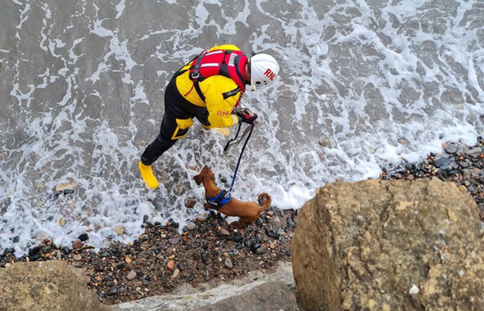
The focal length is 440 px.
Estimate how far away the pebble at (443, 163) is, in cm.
671.5
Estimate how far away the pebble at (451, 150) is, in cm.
688.3
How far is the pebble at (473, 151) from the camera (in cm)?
684.0
